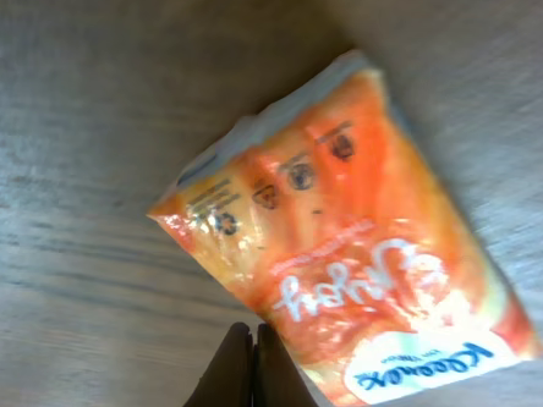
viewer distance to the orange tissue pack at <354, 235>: 0.086 m
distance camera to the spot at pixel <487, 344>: 0.099 m
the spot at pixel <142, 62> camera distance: 0.089 m
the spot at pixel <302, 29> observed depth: 0.084 m
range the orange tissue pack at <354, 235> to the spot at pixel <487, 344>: 0.046 m
